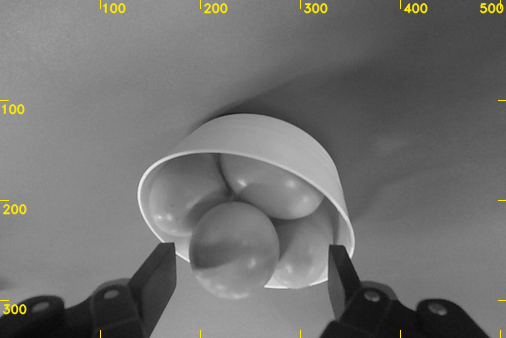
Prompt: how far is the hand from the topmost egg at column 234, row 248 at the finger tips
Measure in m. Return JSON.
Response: {"estimate_m": 0.023}

